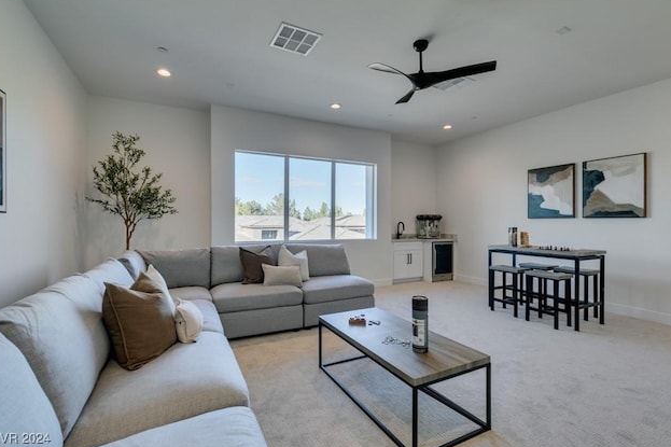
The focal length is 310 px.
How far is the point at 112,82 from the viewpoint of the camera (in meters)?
3.74

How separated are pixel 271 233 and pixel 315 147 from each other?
5.29 feet

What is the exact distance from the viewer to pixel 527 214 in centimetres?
504

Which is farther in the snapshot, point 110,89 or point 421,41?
point 110,89

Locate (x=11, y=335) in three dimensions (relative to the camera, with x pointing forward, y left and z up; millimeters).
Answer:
(1000, 1059, -366)

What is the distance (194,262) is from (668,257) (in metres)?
5.42

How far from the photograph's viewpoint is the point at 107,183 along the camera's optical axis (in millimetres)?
4051

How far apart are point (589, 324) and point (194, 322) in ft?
13.7

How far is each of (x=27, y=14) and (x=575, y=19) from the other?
442cm

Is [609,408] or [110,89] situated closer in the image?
[609,408]

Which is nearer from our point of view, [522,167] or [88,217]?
[88,217]

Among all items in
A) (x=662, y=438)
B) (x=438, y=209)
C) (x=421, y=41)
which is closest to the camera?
(x=662, y=438)

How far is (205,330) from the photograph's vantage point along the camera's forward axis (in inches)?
81.9

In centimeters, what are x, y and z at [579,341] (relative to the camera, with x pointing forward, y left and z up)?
(304, -240, -116)

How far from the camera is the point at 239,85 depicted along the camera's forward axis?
3.80m

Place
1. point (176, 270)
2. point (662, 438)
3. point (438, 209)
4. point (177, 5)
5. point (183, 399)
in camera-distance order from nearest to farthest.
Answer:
point (183, 399) → point (662, 438) → point (177, 5) → point (176, 270) → point (438, 209)

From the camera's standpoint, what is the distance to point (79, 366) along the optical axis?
47.4 inches

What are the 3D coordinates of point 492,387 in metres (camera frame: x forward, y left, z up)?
(2.21, -1.13, -1.17)

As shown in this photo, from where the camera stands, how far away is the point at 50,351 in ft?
3.53

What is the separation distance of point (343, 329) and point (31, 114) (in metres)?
3.07

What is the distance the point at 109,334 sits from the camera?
5.18 ft

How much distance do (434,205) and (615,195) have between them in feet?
10.4

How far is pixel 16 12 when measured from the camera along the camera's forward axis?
7.41 feet
